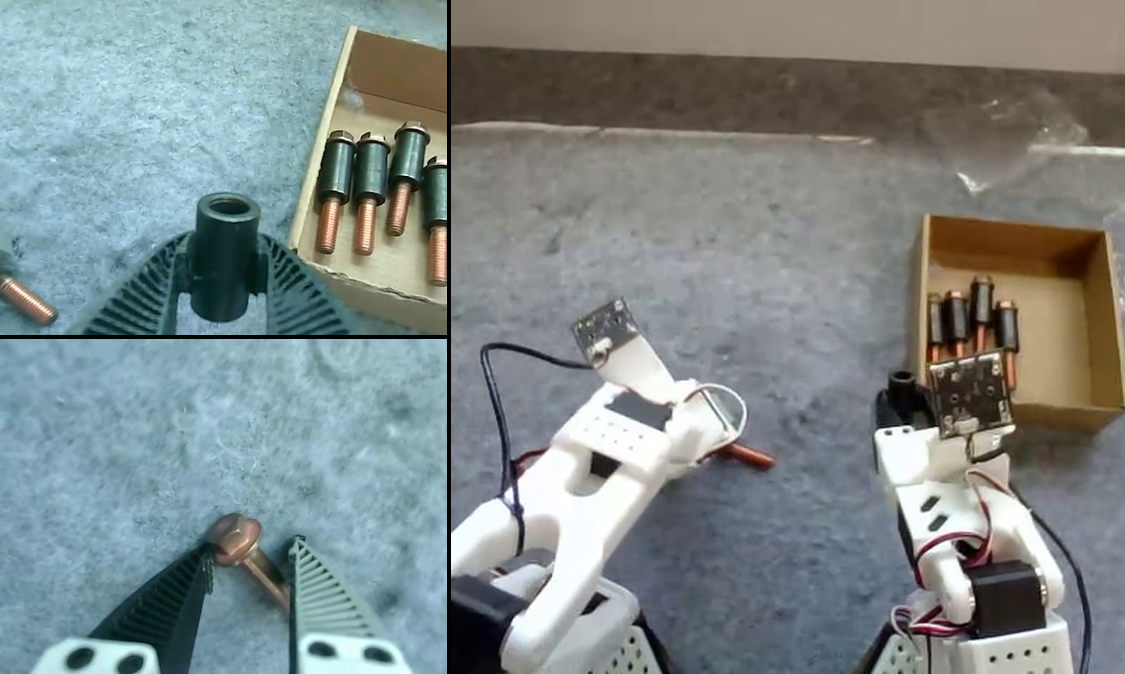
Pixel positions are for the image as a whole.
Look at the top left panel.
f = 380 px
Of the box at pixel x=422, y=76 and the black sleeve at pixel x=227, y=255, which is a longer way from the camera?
box

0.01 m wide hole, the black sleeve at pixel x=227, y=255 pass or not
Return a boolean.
False

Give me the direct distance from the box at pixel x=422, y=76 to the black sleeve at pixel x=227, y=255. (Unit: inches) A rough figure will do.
8

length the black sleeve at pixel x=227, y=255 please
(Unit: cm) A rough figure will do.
4

